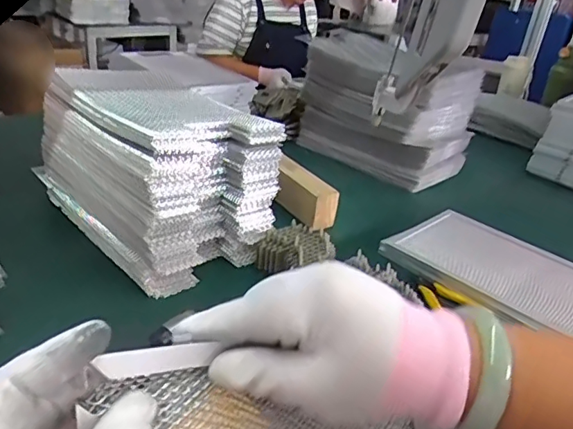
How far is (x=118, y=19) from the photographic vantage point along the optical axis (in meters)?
2.247

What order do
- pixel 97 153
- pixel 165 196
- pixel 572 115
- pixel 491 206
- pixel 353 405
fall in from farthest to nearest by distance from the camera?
pixel 491 206 > pixel 572 115 > pixel 97 153 > pixel 165 196 > pixel 353 405

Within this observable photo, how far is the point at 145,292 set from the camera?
669 mm

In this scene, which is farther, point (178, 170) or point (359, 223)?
point (359, 223)

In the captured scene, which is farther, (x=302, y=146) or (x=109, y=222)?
(x=302, y=146)

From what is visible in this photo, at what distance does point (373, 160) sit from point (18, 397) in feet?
3.160

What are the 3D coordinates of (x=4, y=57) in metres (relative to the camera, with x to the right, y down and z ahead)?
(-1.345, -0.752, 2.487)

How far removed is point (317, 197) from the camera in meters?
0.838

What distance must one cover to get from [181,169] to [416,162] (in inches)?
22.34

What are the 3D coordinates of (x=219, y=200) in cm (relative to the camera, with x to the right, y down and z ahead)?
(-9.3, -2.0, 72.5)

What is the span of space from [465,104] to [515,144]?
1.314ft

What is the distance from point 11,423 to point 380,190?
99.5 cm

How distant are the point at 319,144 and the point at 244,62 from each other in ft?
2.227

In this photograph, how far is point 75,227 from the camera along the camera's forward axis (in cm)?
79.5

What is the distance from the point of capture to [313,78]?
1.195m

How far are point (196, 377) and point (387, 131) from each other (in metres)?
0.860

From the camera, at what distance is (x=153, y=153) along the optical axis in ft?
1.983

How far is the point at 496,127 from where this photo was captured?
4.592ft

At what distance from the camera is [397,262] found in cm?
78.8

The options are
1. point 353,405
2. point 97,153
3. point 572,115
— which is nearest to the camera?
point 353,405

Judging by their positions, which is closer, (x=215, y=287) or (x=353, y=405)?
(x=353, y=405)

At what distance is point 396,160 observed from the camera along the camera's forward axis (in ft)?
3.493

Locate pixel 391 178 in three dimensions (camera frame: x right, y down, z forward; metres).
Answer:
(0.219, -0.074, 1.084)
